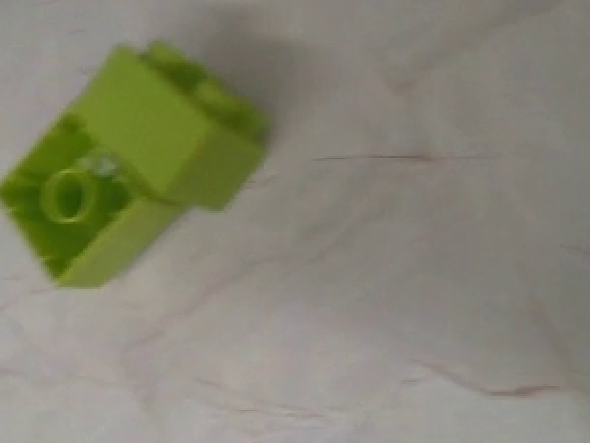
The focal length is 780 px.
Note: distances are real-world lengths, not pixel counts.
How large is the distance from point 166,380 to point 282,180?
58 millimetres

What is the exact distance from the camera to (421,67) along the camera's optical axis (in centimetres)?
17.7

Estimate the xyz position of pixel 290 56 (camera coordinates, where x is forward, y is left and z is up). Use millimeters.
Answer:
(188, 1, 40)

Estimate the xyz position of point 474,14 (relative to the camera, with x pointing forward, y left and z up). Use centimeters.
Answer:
(17.4, -3.9, 4.5)

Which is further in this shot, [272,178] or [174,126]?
[272,178]

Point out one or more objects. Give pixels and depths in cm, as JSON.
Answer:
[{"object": "lone lime lego", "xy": [122, 164], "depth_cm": 16.7}]

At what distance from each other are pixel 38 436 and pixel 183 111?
3.99 inches

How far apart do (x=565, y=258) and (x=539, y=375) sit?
0.024 m

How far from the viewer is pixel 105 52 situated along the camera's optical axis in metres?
0.206

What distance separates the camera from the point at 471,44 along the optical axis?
174 millimetres

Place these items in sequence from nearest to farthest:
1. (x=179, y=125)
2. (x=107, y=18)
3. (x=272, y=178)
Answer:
(x=179, y=125), (x=272, y=178), (x=107, y=18)

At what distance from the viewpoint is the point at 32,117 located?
21.2cm

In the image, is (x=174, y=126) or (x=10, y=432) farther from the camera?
(x=10, y=432)

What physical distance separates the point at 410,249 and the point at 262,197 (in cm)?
3.7

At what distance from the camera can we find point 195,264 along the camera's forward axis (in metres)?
0.191

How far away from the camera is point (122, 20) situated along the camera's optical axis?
0.673 ft

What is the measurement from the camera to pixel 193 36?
7.77 inches

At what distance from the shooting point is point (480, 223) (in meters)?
0.169
